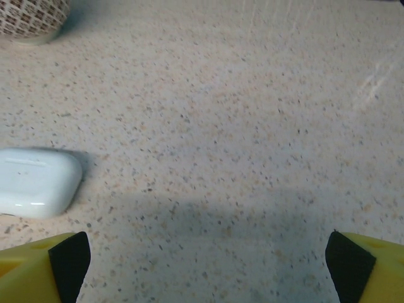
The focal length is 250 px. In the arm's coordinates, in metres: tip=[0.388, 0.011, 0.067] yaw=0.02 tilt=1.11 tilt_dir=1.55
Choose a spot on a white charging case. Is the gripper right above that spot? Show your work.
White charging case: at (35, 183)
Going straight down, the gripper lands at: (199, 277)
Error right in the image: about -0.098 m
Error up in the image: about 0.046 m
Image right, in the arm's axes = (cos(yaw), sin(yaw)) = (cos(0.02), sin(0.02)) = (1.000, 0.020)
Image up, in the arm's axes = (-sin(yaw), cos(yaw)) = (-0.020, 1.000)
Move = error right * image right + error up * image up = -0.098 * (1.000, 0.020) + 0.046 * (-0.020, 1.000) = (-0.099, 0.044) m
Target = tip + move = (0.388, 0.011) + (-0.099, 0.044) = (0.289, 0.055) m
Distance to move = sqrt((-0.099)^2 + 0.044^2) = 0.108 m
Lined up (within 0.02 m)? 0.108 >= 0.02, so no
